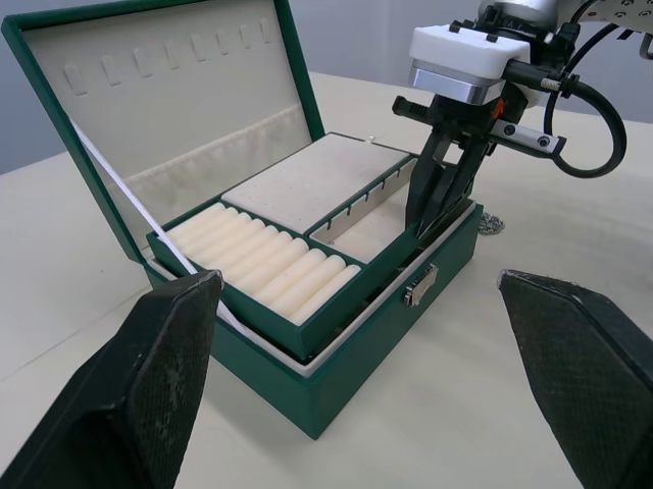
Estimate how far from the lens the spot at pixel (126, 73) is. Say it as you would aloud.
Two hundred seventy-eight millimetres.
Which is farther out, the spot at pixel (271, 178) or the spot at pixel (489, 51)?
The spot at pixel (271, 178).
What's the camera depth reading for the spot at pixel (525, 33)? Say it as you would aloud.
Two hundred twenty-nine millimetres.
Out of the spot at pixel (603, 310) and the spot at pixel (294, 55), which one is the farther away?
The spot at pixel (294, 55).
